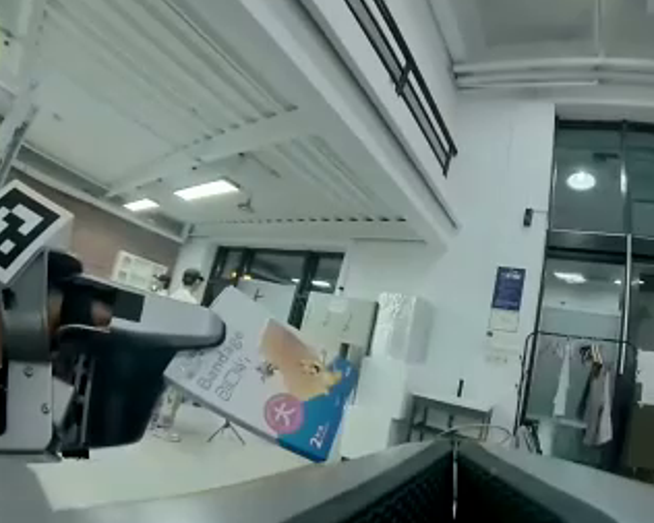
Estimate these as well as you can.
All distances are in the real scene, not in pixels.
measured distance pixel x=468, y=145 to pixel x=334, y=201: 1.80 m
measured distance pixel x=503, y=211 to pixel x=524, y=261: 0.64 m
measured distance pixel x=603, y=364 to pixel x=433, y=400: 1.50 m
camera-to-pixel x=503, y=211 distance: 2.96 m
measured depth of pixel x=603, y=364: 1.70 m
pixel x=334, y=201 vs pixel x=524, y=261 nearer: Pixel x=524, y=261
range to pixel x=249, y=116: 2.67 m
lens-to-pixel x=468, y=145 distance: 3.56 m
